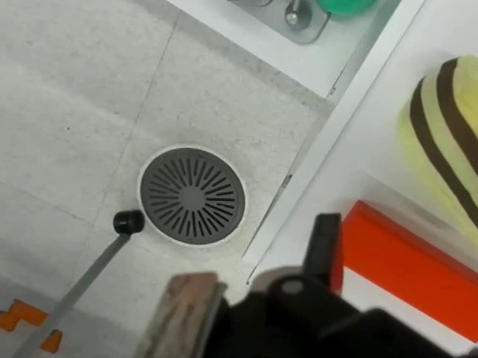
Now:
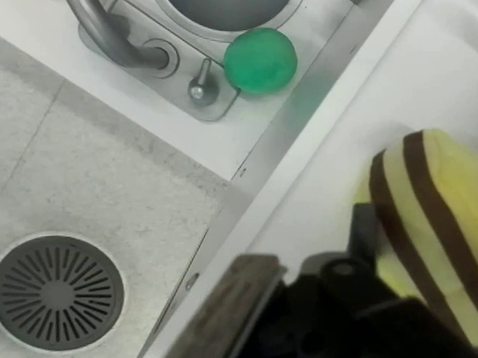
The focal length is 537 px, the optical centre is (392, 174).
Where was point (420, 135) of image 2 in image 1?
[455, 62]
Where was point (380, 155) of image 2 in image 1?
[422, 81]
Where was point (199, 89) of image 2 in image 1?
[293, 15]
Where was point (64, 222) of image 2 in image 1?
[192, 136]
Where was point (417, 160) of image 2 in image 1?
[446, 86]
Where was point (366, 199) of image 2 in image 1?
[409, 115]
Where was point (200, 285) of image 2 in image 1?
[290, 183]
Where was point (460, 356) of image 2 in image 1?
on the gripper
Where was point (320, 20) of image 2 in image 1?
out of view
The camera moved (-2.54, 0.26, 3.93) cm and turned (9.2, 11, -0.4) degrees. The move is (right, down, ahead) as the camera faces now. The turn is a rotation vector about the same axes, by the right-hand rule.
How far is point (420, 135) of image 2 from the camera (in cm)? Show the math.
In image 1: (455, 62)
Lens distortion: small
Corrected for the turn = (455, 62) rotated by (-9.2, -11, 0.4) degrees = (352, 150)
Shift in x = 352 - 420 = -68 px
Pixels from centre = 352 - 392 = -40 px
Depth = (focal length · move right - pixels from centre · move ahead) / shift = (537 · (-2.54) - (-40) · 3.93) / (-68) = (-1363.98 - (-157.2)) / (-68) = -1206.78 / (-68) = 17.7 cm
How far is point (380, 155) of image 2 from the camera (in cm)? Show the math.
In image 1: (422, 81)
Lens distortion: small
Corrected for the turn = (422, 81) rotated by (-9.2, -11, 0.4) degrees = (319, 168)
Shift in x = 319 - 380 = -61 px
Pixels from centre = 319 - 392 = -73 px
Depth = (focal length · move right - pixels from centre · move ahead) / shift = (537 · (-2.54) - (-73) · 3.93) / (-61) = (-1363.98 - (-286.89)) / (-61) = -1077.09 / (-61) = 17.7 cm
